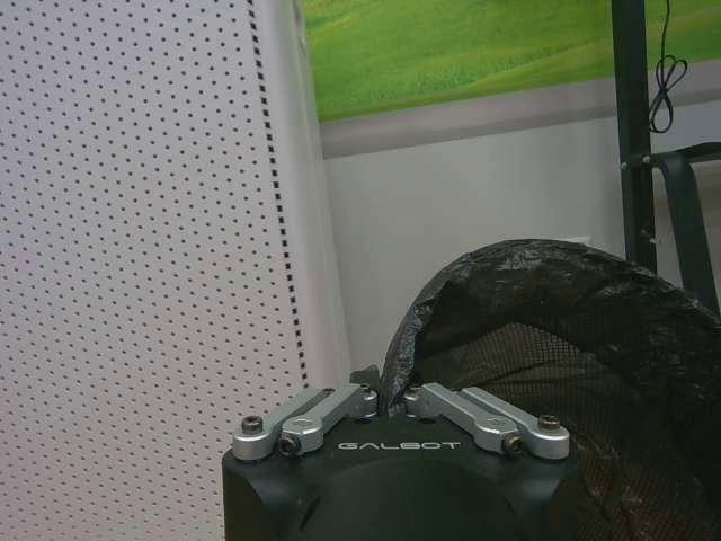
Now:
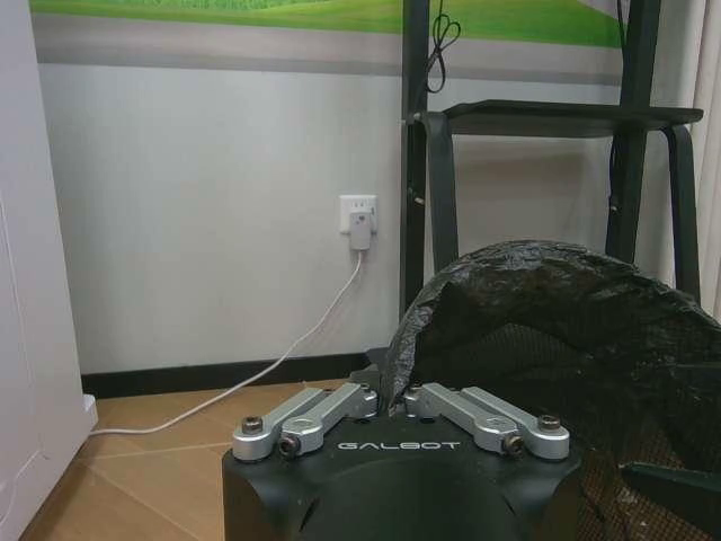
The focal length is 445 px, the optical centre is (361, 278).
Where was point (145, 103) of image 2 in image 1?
[376, 181]
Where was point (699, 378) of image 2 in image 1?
moved
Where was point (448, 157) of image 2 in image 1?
[691, 194]
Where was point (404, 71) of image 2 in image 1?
[621, 115]
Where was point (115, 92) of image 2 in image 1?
[352, 176]
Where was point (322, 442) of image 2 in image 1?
moved
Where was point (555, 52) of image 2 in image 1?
out of view
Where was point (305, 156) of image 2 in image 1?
[517, 207]
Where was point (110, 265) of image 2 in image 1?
[352, 321]
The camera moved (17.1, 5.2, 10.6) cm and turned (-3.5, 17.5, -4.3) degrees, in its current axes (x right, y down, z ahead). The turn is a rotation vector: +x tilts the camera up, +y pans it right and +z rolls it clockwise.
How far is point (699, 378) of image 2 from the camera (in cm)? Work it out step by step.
Same point in image 1: it moved, so can't triangulate
Depth by eye: about 24.4 cm
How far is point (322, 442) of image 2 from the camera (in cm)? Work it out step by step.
Same point in image 1: it moved, so can't triangulate
Depth by eye: about 13.9 cm
